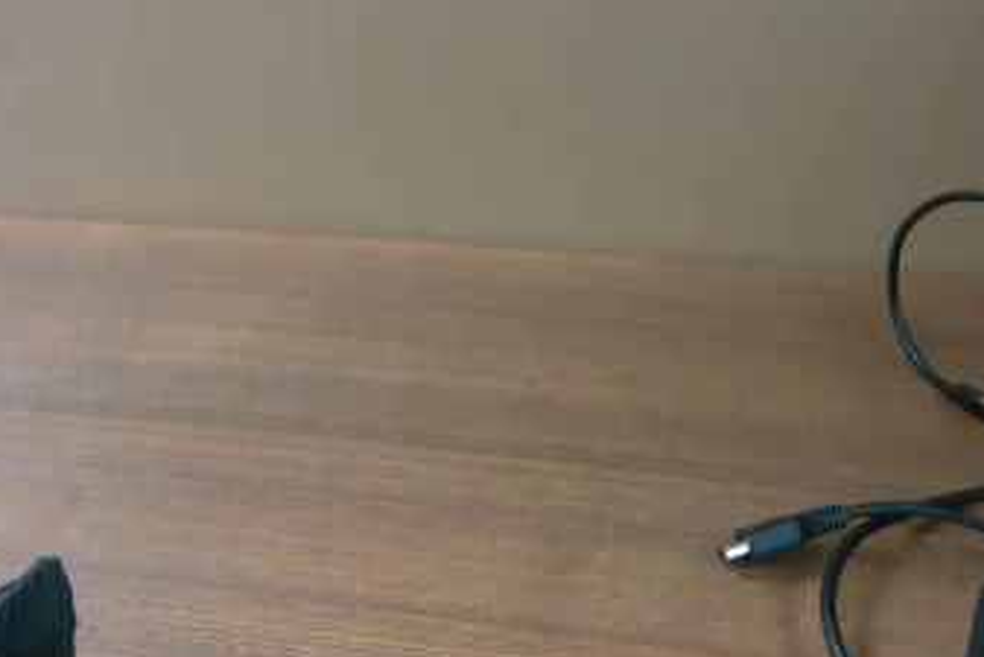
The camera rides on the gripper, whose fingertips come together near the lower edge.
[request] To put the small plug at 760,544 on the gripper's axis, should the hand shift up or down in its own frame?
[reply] It's down.
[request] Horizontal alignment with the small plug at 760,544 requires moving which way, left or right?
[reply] Right, I think.
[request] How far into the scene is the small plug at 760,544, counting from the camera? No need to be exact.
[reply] Maybe 37 cm.
